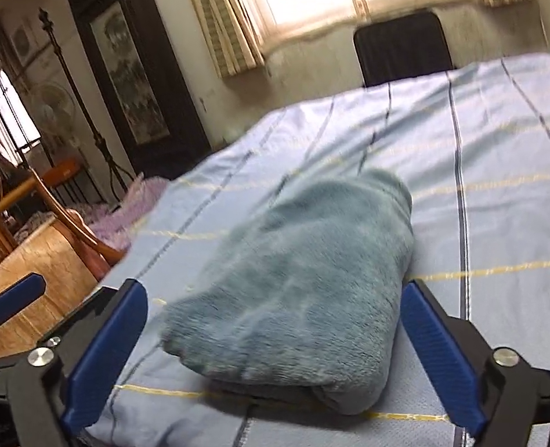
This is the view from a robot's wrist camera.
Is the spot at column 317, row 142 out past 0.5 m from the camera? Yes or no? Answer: yes
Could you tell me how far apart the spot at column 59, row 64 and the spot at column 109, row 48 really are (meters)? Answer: 0.68 m
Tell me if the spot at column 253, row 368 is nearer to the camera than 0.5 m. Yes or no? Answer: yes
